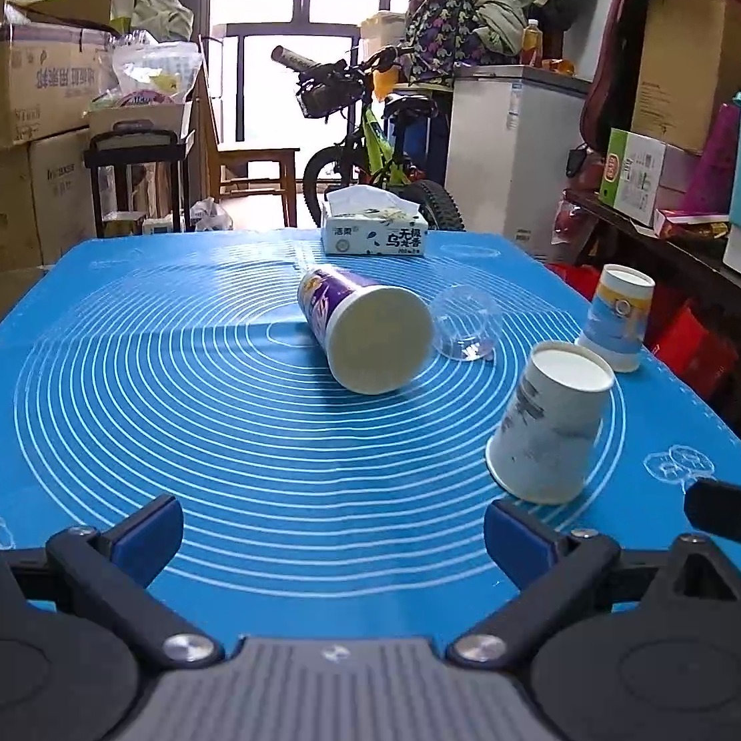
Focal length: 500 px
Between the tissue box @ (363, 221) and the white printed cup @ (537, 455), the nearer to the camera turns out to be the white printed cup.
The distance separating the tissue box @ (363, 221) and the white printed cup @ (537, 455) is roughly 0.44 meters.
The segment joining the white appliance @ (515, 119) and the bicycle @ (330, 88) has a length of 0.62 meters.
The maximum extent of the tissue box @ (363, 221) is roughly 0.14 meters.
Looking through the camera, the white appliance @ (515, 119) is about 1.35 meters away.
